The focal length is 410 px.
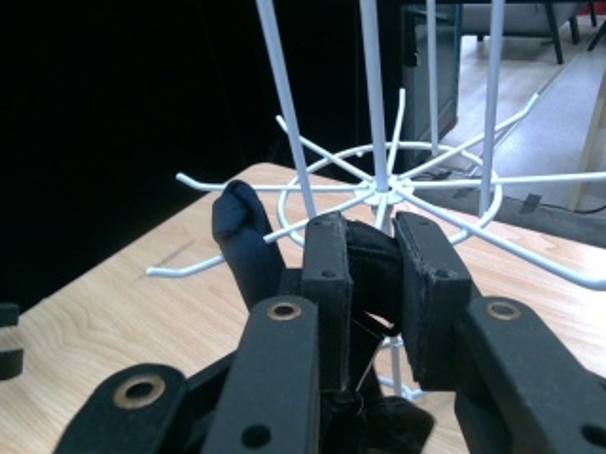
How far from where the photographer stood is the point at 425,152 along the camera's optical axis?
1.840 meters

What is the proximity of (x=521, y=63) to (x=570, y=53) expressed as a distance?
0.360m

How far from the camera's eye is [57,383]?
15.52 inches

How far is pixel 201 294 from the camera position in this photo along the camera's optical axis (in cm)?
45.5

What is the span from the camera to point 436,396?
312mm

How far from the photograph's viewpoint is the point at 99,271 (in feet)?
1.712

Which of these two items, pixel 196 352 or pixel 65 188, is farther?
pixel 65 188

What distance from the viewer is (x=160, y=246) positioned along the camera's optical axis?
0.541 meters

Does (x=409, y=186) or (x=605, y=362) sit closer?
(x=409, y=186)

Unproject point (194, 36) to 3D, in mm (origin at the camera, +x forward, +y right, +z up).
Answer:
(1230, -316, 558)

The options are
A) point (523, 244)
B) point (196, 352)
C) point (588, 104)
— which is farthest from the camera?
point (588, 104)

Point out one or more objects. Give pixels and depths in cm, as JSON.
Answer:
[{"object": "cloth", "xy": [249, 243], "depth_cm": 16.4}]

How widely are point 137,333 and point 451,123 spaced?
1.929m

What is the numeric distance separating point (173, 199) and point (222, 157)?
0.228m

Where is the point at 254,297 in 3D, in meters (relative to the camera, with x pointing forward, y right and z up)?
(0.166, -0.019, -0.028)

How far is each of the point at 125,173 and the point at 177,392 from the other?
48.74 inches

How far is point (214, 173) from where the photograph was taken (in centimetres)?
144.3

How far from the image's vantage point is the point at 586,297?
359 millimetres
